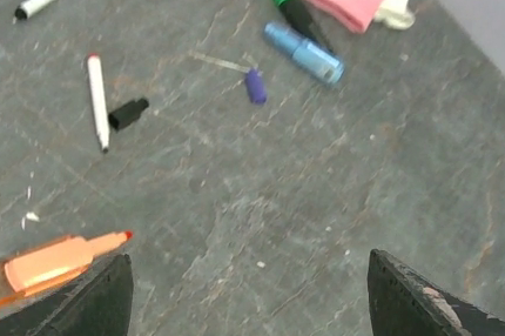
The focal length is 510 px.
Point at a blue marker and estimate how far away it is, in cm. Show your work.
Location: (304, 52)
Endpoints: (266, 28), (340, 76)
Apparent size = sqrt((340 - 266)^2 + (76 - 28)^2) = 88 px
Real size: about 8.4 cm
Depth = focal length * real size / apparent size = 510 * 8.4 / 88 = 48.7 cm
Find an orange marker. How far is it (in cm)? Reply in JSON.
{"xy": [34, 271], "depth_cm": 29.3}
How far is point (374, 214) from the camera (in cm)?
44.2
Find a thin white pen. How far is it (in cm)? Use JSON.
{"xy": [38, 1], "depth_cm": 39.1}
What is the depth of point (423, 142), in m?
0.517
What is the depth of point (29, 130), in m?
0.348
